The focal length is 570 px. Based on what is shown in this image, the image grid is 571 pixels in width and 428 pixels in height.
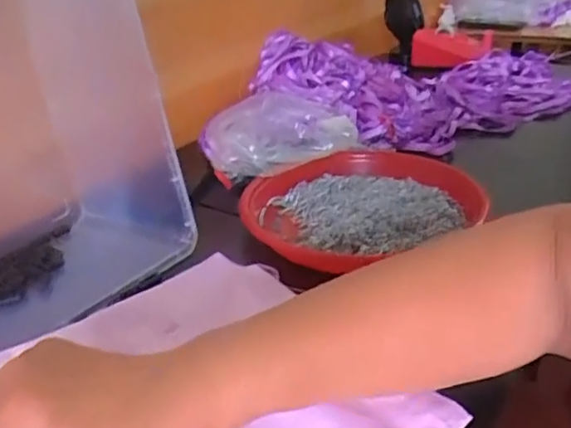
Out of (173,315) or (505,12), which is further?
(505,12)

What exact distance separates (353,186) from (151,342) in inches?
11.59

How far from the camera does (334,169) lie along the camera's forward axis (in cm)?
64.9

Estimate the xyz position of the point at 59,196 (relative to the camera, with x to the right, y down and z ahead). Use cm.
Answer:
(-23.8, -1.9, 60.0)

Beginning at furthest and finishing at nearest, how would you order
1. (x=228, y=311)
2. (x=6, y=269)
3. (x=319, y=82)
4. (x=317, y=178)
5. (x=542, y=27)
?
(x=542, y=27) > (x=319, y=82) > (x=317, y=178) > (x=6, y=269) > (x=228, y=311)

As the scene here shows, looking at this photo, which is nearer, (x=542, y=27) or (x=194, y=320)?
(x=194, y=320)

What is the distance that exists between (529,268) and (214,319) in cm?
23.1

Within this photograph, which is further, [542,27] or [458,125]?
[542,27]

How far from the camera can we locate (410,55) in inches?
43.73

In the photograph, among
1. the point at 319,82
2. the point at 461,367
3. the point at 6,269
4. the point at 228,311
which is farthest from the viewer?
the point at 319,82

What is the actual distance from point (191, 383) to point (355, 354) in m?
0.083

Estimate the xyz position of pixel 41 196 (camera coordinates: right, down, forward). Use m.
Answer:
(-0.256, -0.018, 0.598)

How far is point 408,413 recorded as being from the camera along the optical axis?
13.74 inches

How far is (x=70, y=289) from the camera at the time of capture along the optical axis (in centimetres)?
50.4

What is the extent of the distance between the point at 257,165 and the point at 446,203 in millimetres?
200

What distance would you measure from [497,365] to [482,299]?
0.052 metres

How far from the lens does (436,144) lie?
73.3cm

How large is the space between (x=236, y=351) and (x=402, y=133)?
0.512 m

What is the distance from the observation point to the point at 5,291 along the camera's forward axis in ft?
1.579

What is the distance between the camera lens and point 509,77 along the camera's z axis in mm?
941

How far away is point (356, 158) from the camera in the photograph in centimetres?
65.9

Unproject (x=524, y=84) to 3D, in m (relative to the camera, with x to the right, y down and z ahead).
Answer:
(0.387, -0.210, 0.922)

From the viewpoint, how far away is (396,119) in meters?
0.727
